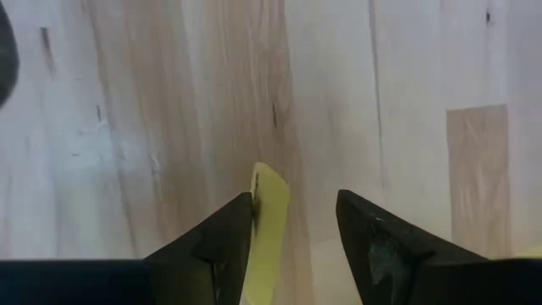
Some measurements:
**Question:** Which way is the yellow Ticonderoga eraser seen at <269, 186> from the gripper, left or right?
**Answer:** left

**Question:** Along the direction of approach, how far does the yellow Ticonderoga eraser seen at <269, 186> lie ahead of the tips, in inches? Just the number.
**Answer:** 0.3

